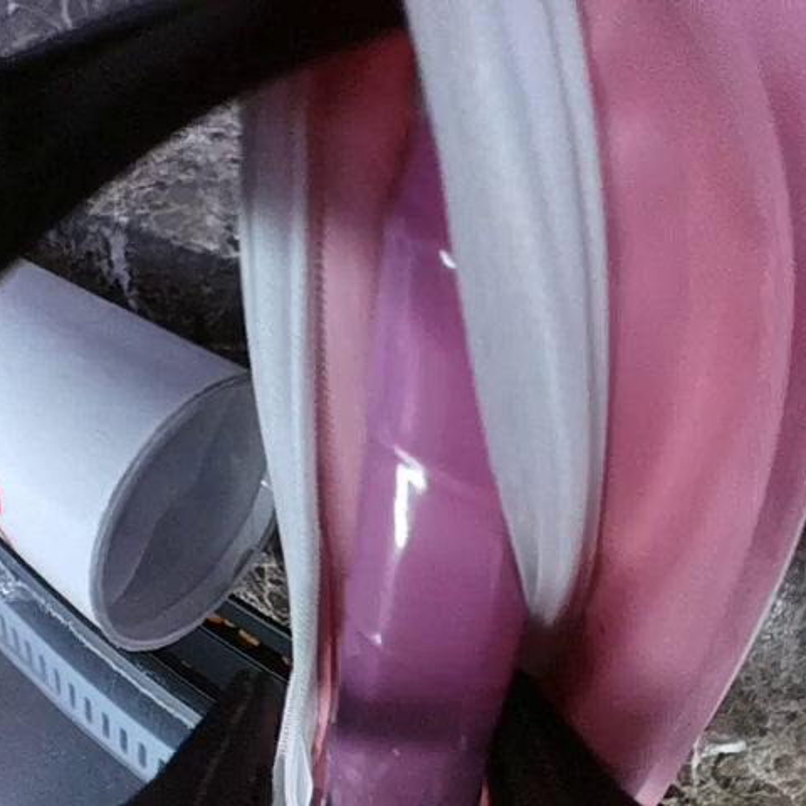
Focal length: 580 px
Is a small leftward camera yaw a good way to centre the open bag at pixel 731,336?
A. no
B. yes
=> A
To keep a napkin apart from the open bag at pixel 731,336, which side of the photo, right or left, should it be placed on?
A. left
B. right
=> A
